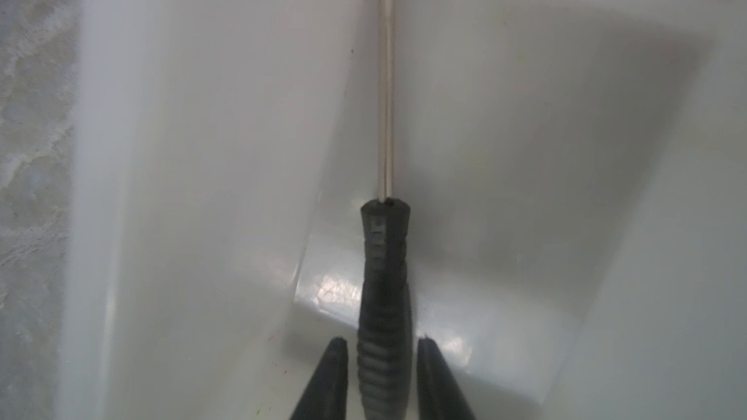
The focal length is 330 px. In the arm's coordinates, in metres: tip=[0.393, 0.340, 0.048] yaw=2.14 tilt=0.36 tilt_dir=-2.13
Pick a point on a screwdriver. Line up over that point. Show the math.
Screwdriver: pixel (382, 391)
Going straight down, the gripper lands at: (398, 348)
Error right in the picture ≈ -0.005 m
Error up in the picture ≈ -0.011 m
Picture right, in the arm's axes = (cos(yaw), sin(yaw)) = (cos(2.14), sin(2.14)) = (-0.539, 0.842)
Picture up, in the arm's axes = (-sin(yaw), cos(yaw)) = (-0.842, -0.539)
Move = error right · picture right + error up · picture up = -0.005 · (-0.539, 0.842) + (-0.011) · (-0.842, -0.539) = (0.012, 0.002) m
Goal = tip + move = (0.393, 0.340) + (0.012, 0.002) = (0.405, 0.342) m
Distance to move = √(0.012² + 0.002²) = 0.012 m
Lined up before moving (within 0.02 m)? 0.012 < 0.02, so yes
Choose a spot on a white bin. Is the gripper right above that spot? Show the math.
White bin: pixel (640, 23)
Going straight down, the gripper lands at: (398, 348)
Error right in the picture ≈ 0.066 m
Error up in the picture ≈ 0.088 m
Picture right, in the arm's axes = (cos(yaw), sin(yaw)) = (cos(2.14), sin(2.14)) = (-0.539, 0.842)
Picture up, in the arm's axes = (-sin(yaw), cos(yaw)) = (-0.842, -0.539)
Move = error right · picture right + error up · picture up = 0.066 · (-0.539, 0.842) + 0.088 · (-0.842, -0.539) = (-0.110, 0.008) m
Goal = tip + move = (0.393, 0.340) + (-0.110, 0.008) = (0.283, 0.348) m
Distance to move = √((-0.110)² + 0.008²) = 0.110 m
Lined up (within 0.02 m)? 0.110 ≥ 0.02, so no
